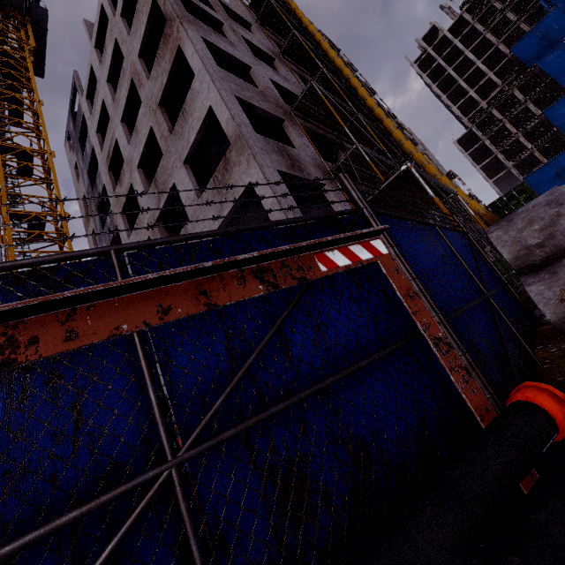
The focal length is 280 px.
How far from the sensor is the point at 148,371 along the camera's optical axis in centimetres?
133

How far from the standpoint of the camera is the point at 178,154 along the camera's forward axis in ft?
42.2

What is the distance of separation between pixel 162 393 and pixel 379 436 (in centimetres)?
123

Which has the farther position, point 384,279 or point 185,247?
point 384,279

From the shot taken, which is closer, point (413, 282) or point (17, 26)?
point (413, 282)

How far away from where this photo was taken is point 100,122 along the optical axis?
2097 centimetres

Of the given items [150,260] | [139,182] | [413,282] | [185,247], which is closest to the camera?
[150,260]

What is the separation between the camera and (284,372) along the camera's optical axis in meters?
1.61

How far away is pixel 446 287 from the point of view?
2.88 m

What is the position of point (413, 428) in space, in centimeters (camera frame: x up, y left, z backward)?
(-90, -81, -174)

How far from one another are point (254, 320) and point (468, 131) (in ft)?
257

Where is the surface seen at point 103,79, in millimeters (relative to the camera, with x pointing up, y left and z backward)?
(13828, 12201, -19281)

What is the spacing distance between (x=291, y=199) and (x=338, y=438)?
330 inches

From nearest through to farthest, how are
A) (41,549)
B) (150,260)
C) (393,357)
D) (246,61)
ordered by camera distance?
(41,549), (150,260), (393,357), (246,61)

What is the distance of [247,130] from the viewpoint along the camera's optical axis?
994 cm

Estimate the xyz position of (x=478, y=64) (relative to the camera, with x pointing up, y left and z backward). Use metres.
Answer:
(47.40, -42.42, -61.28)

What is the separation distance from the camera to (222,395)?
139cm

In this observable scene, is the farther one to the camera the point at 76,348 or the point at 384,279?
the point at 384,279

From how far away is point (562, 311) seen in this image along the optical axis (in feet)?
13.1

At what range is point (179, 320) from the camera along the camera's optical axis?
158cm

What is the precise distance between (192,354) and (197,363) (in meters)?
0.05

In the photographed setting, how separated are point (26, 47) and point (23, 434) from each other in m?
32.5

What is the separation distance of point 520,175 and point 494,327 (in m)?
71.0
